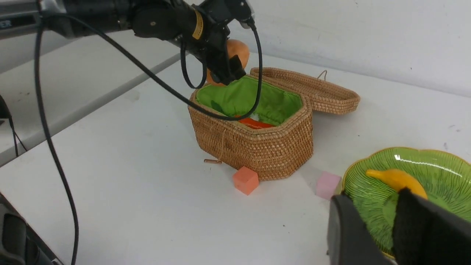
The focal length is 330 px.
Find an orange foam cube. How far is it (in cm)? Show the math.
Pixel: (244, 177)
Opposite edges: (237, 189), (254, 171)
Size in pixels = √((254 − 237)² + (189 − 171)²) = 25 px
Physical size ≈ 5.0 cm
Distance = focal length × physical size / size in pixels = 330 × 5.0 / 25 = 66.0 cm
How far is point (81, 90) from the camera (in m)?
1.116
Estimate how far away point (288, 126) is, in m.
0.598
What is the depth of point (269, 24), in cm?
105.0
